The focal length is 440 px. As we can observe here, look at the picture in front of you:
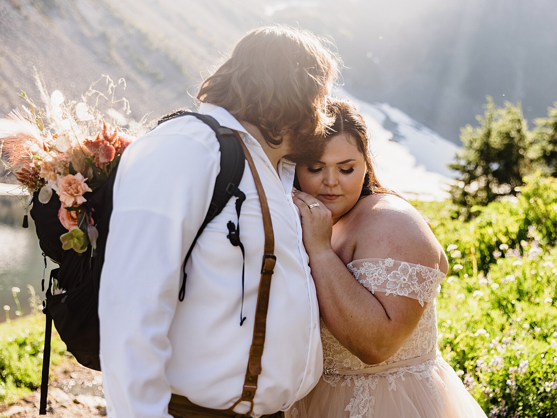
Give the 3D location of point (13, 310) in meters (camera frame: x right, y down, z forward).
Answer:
(-3.49, 1.34, 5.87)

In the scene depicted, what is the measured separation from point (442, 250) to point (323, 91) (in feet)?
3.26

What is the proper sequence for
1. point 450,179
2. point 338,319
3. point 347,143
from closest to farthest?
point 338,319 < point 347,143 < point 450,179

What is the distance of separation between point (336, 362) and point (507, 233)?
4.75 m

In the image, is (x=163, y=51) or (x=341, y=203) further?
(x=163, y=51)

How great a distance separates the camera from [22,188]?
1.48m

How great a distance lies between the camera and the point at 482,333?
311 centimetres

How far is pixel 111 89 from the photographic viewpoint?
1431mm

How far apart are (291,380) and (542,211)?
5.82 m

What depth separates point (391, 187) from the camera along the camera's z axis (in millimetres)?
2411

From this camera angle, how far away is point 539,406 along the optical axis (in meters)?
2.55

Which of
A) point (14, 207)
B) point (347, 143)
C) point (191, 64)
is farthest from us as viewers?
point (191, 64)

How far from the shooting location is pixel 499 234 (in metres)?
5.57

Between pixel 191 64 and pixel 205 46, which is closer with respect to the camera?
pixel 191 64

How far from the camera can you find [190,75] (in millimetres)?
17498

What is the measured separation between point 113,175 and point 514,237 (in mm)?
5672

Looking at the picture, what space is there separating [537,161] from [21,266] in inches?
529

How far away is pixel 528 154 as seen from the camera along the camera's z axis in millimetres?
12744

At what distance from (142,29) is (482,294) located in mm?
18855

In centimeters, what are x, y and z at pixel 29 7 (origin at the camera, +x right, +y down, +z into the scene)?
(-500, -405, 893)

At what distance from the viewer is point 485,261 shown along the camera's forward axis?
5.56 meters

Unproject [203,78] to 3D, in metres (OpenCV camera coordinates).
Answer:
(-0.29, -0.51, 1.72)

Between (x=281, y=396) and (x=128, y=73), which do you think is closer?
(x=281, y=396)
